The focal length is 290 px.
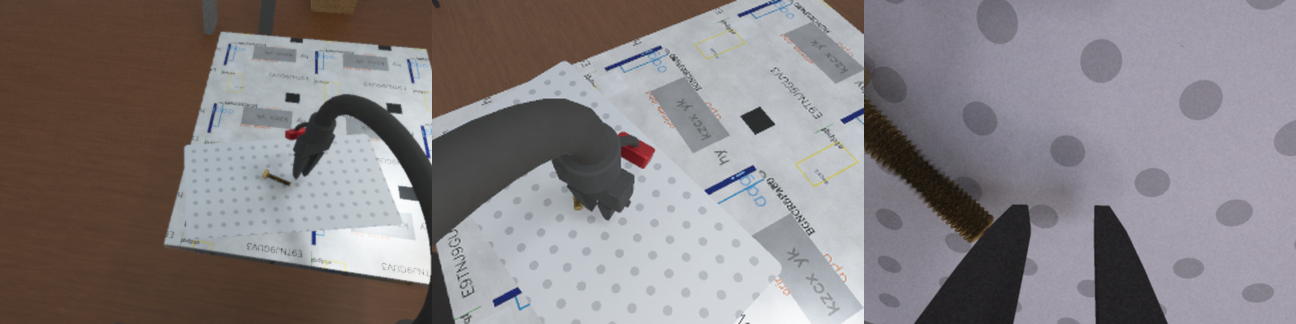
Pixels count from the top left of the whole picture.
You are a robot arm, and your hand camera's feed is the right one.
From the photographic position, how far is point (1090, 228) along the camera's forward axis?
0.141 metres

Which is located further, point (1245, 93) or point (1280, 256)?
point (1280, 256)

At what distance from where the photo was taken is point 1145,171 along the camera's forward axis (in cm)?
12.2

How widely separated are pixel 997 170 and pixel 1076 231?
0.161 ft

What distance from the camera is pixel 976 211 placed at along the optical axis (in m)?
0.125

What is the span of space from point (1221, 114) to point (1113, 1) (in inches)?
2.19

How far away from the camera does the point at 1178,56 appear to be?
9.9 cm

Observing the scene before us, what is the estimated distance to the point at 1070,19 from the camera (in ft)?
0.321

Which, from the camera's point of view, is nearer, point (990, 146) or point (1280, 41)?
point (1280, 41)

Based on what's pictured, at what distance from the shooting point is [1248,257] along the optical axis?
0.452ft

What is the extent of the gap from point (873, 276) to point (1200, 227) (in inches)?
7.90

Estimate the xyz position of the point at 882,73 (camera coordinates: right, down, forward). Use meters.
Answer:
(-0.080, -0.036, 0.116)

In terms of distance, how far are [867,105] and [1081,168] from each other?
0.284 feet

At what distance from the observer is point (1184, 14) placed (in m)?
0.093

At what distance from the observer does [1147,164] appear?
0.121m

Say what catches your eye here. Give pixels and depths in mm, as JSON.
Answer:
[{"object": "bolt", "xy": [916, 169], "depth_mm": 112}]

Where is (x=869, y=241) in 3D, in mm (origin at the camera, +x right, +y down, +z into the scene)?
(-124, 47, 168)

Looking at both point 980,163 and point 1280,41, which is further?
point 980,163
